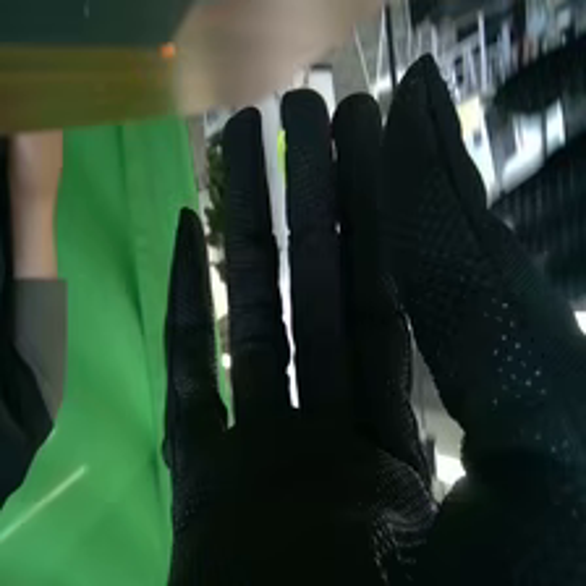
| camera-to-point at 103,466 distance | 44.2 inches. |
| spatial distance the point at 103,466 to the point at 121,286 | 15.6 inches. |
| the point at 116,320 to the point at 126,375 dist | 5.2 inches. |
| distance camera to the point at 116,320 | 43.9 inches. |
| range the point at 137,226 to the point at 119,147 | 6.8 inches. |
